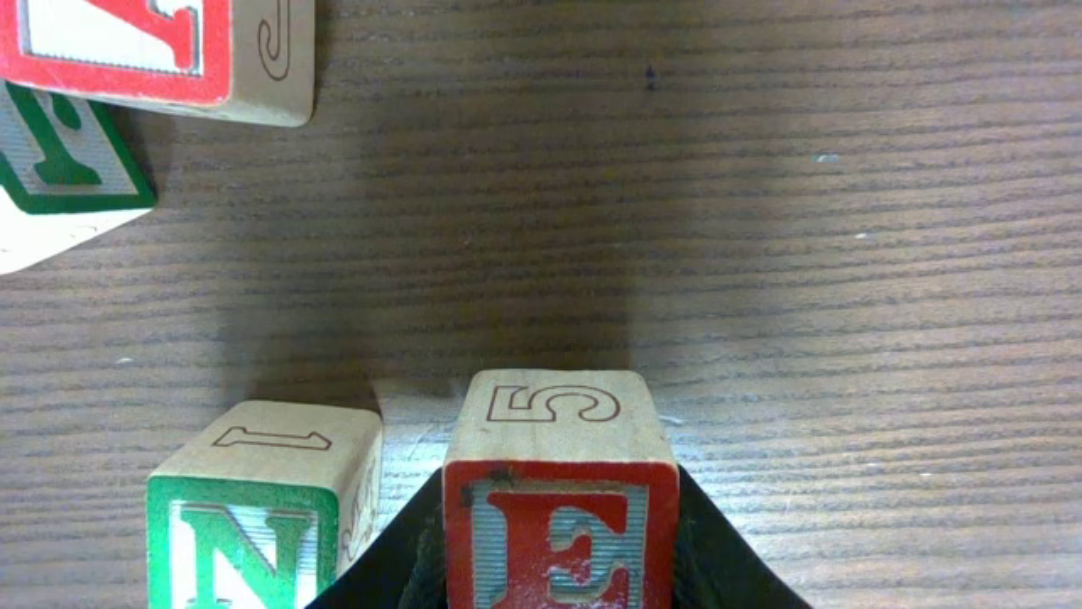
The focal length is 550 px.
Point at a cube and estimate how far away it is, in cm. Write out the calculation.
Position in the image: (562, 472)
Endpoints: (443, 489), (678, 489)
Apparent span = 678 - 443 = 235 px
Physical span ~ 2.9 cm
Depth = focal length * physical span / apparent span = 550 * 2.9 / 235 = 6.8 cm
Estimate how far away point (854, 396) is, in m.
0.119
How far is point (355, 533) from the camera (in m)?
0.100
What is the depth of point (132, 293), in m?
0.107
